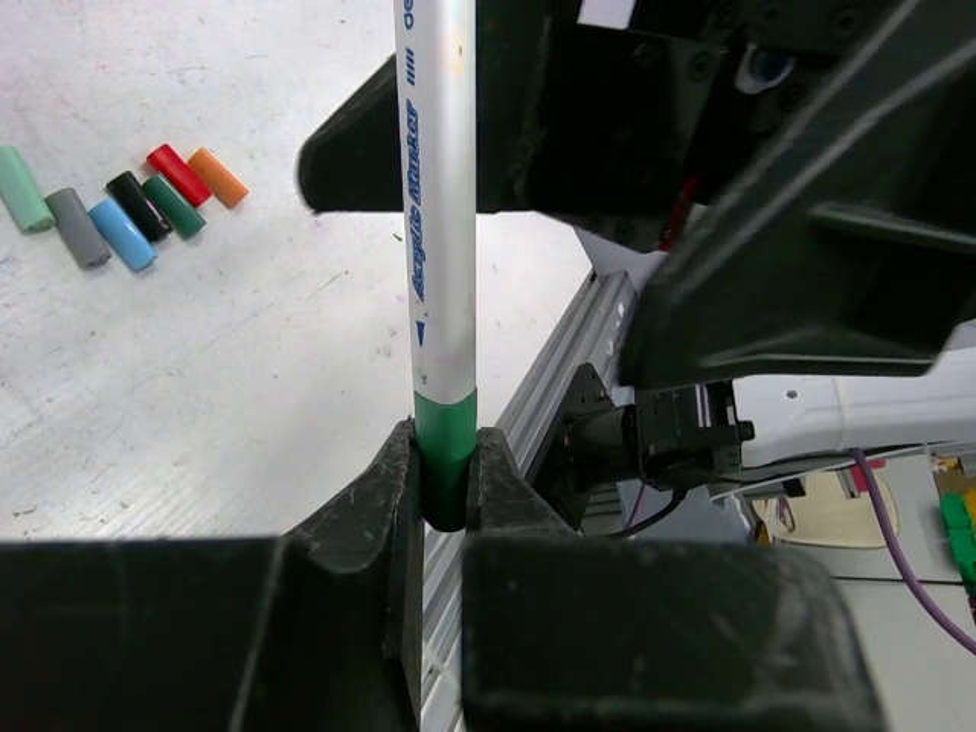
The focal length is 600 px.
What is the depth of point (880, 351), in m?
0.108
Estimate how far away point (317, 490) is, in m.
0.315
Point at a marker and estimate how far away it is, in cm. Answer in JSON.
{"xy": [435, 29], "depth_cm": 8.8}
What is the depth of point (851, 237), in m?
0.089
